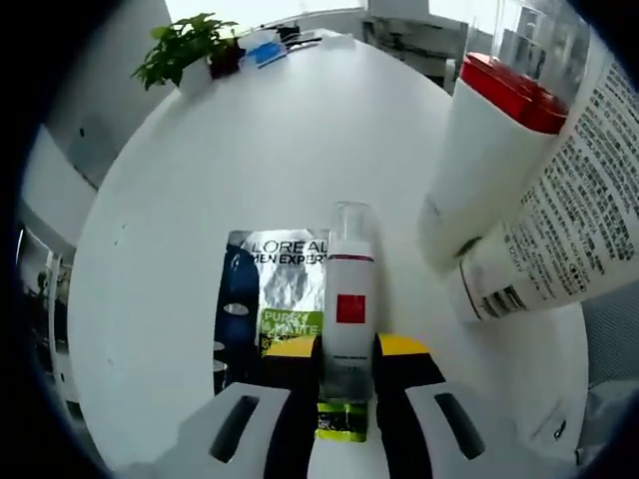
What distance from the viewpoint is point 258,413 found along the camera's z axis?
0.155 feet

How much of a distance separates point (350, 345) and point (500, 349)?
11.6 centimetres

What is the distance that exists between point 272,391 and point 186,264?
0.169 m

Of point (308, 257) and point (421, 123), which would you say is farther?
point (421, 123)

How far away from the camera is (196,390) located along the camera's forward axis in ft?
0.379

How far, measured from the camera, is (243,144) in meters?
0.233

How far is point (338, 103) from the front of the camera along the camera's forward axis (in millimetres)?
249

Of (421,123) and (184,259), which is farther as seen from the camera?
(421,123)

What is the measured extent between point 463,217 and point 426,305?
69 mm

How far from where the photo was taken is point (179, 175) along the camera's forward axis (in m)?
0.233

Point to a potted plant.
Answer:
(185, 45)

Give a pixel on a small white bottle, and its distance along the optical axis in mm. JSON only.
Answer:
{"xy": [350, 289], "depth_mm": 116}

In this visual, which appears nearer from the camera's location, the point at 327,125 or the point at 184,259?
the point at 184,259

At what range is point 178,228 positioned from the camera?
0.616 ft

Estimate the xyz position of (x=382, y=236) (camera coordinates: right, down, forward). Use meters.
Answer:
(0.032, -0.007, 0.156)

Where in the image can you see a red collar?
(511, 94)

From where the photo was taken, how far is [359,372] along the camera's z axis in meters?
0.095

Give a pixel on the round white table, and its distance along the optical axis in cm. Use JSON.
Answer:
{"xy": [199, 180], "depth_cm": 21.7}

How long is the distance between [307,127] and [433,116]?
0.166 meters

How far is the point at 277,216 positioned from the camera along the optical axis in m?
0.175

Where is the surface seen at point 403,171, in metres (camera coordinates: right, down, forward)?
(0.059, -0.069, 0.182)
